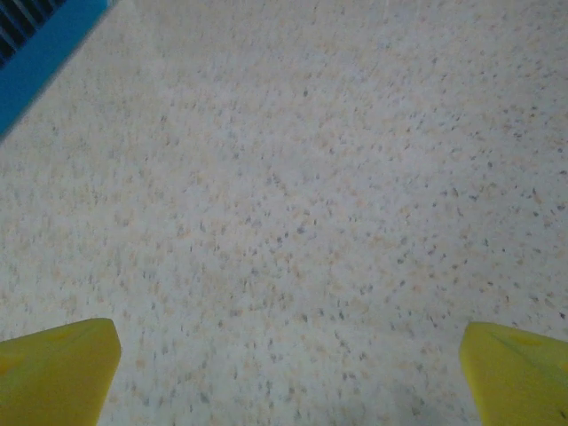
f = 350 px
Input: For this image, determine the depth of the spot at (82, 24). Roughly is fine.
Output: 37 cm, roughly.
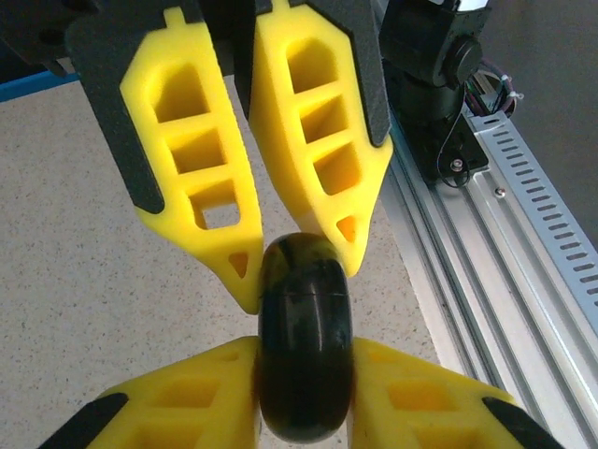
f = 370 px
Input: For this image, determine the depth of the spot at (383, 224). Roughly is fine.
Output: 38 cm, roughly.
